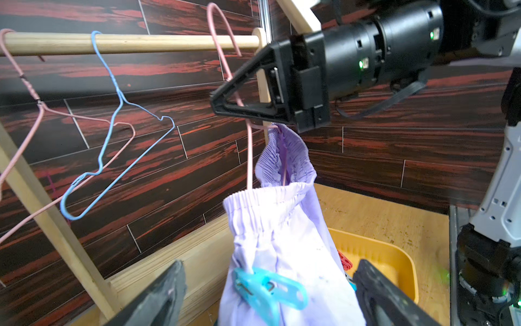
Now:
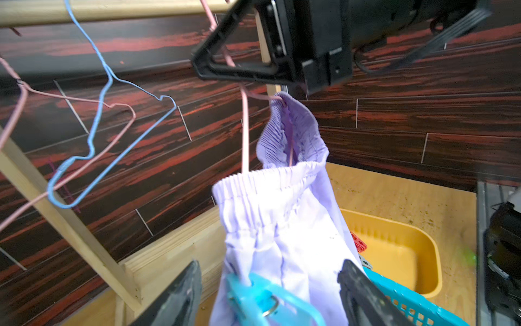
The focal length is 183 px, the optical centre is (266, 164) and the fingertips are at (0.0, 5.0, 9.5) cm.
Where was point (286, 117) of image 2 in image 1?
[280, 142]
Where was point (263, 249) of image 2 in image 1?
[263, 249]
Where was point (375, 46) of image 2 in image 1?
[350, 97]
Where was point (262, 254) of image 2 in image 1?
[262, 253]
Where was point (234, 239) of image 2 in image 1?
[241, 239]
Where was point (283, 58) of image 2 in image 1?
[281, 105]
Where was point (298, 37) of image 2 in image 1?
[292, 91]
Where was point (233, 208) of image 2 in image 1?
[241, 216]
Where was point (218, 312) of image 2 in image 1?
[227, 297]
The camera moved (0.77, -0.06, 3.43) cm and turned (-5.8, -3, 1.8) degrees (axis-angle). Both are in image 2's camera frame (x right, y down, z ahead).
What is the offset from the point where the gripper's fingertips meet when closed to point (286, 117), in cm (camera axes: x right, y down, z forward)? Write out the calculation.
Match in image 1: (280, 142)
Lens distortion: small
Corrected for the turn = (280, 142) rotated by (5.8, 3, -1.8) degrees = (289, 122)
Shift in y = 122 - 117 = 5 px, too small to triangulate
Depth: about 25.5 cm
Right of the camera: about 2.7 cm
Down from the camera: about -6.2 cm
Offset = (right, down, depth) - fingertips = (2.7, -6.2, 25.5) - (0.0, 5.0, 9.5) = (2.7, -11.2, 16.0) cm
Between the fingers? no
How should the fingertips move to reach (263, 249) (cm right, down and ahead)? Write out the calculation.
Match in image 1: (263, 249)
Lens distortion: small
Corrected for the turn = (263, 249) rotated by (5.8, 3, -1.8) degrees = (275, 227)
Shift in y = 227 - 249 = -22 px
Pixels from centre = 227 - 164 = 63 px
Depth = (focal length * move down - pixels from centre * move ahead) / shift = (183 * (-0.06) - 63 * 3.43) / (-22) = (-10.98 - 216.09) / (-22) = -227.07 / (-22) = 10.3 cm
Right of the camera: about -0.2 cm
Down from the camera: about 4.4 cm
Offset = (right, down, depth) - fingertips = (-0.2, 4.4, 10.3) - (0.0, 5.0, 9.5) = (-0.2, -0.6, 0.8) cm
Between the fingers? maybe
